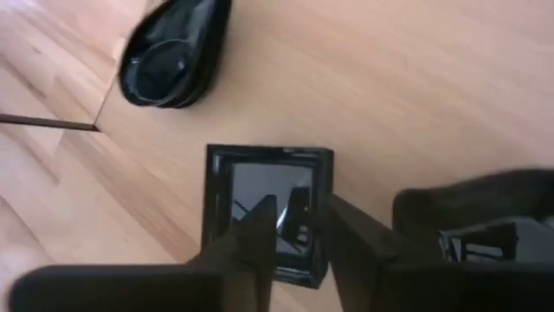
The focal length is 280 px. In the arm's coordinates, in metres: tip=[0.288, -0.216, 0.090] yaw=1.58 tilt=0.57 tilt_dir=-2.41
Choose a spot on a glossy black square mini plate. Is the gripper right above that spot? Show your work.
Glossy black square mini plate: pixel (253, 172)
Going straight down, the gripper lands at: (314, 202)
Gap right in the image ≈ -0.032 m
Gap up in the image ≈ 0.012 m
Image right, in the arm's axes = (cos(yaw), sin(yaw)) = (cos(1.58), sin(1.58)) = (-0.009, 1.000)
Image up, in the arm's axes = (-sin(yaw), cos(yaw)) = (-1.000, -0.009)
Move = gap right * image right + gap up * image up = -0.032 * (-0.009, 1.000) + 0.012 * (-1.000, -0.009) = (-0.012, -0.032) m
Target = tip + move = (0.288, -0.216) + (-0.012, -0.032) = (0.276, -0.248) m
Length of the move = sqrt((-0.012)^2 + (-0.032)^2) = 0.034 m
Lined up (within 0.02 m)? 0.034 >= 0.02, so no
